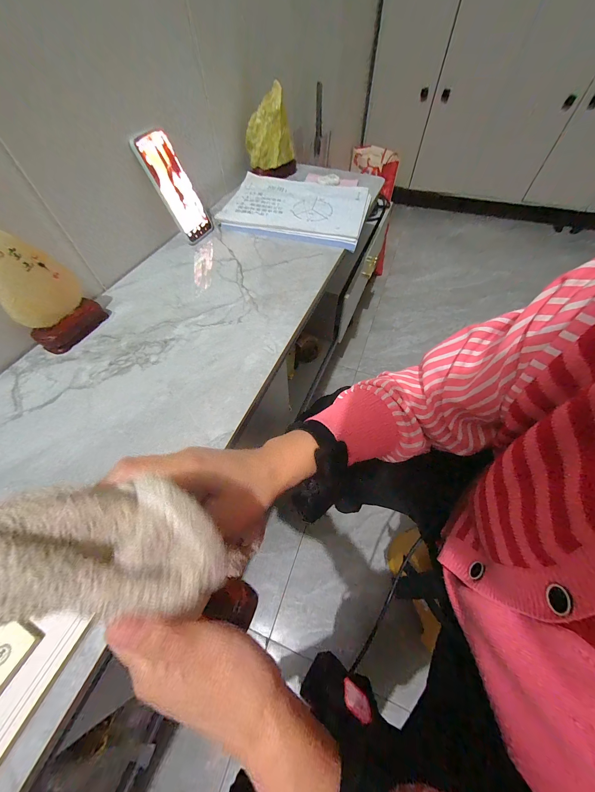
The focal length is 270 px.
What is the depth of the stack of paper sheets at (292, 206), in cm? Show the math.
Opposite edges: (230, 198), (363, 223)
True size parallel to the image plane ≈ 30.0 cm
Size in pixels = sqrt((363 - 230)^2 + (223 - 198)^2) = 135 px
Distance from the camera = focal length * true size / size in pixels = 270 * 30.0 / 135 = 60.0 cm
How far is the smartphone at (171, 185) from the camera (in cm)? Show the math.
Opposite edges: (143, 132), (201, 239)
True size parallel to the image plane ≈ 22.3 cm
Size in pixels = sqrt((201 - 143)^2 + (239 - 132)^2) = 122 px
Distance from the camera = focal length * true size / size in pixels = 270 * 22.3 / 122 = 49.4 cm
